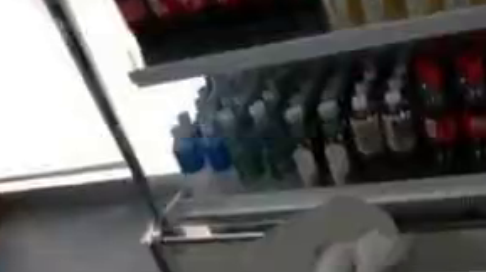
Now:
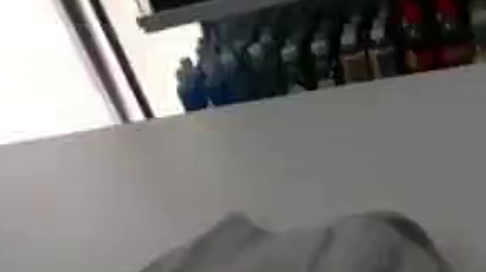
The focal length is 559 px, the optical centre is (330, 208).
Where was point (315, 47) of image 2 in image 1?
[322, 110]
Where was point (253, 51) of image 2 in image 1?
[254, 110]
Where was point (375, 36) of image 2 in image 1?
[390, 99]
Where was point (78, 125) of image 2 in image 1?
[79, 160]
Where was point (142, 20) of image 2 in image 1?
[134, 75]
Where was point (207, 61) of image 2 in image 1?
[206, 118]
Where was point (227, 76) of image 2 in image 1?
[227, 137]
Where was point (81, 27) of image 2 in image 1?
[82, 64]
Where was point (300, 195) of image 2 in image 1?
out of view
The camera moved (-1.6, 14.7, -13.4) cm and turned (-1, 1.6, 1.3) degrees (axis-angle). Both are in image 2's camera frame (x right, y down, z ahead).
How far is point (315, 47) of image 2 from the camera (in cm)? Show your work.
Match in image 1: (322, 110)
Lens distortion: small
With the camera's turn undone = (322, 110) rotated by (1, -1.6, -1.3) degrees = (304, 100)
Parallax in y = 100 − 47 = 53 px
Pixels from centre = 100 − 208 = -108 px
Depth = (focal length × move down − pixels from centre × move ahead) ÷ parallax = (559 × 14.7 − (-108) × (-13.4)) ÷ 53 = (8217.3 − 1447.2) ÷ 53 = 6770.1 ÷ 53 = 127.7 cm
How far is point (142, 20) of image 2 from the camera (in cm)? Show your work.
Match in image 1: (134, 75)
Lens distortion: small
With the camera's turn undone = (134, 75) rotated by (1, -1.6, -1.3) degrees = (112, 68)
Parallax in y = 68 − 20 = 48 px
Pixels from centre = 68 − 208 = -140 px
Depth = (focal length × move down − pixels from centre × move ahead) ÷ parallax = (559 × 14.7 − (-140) × (-13.4)) ÷ 48 = (8217.3 − 1876) ÷ 48 = 6341.3 ÷ 48 = 132.1 cm
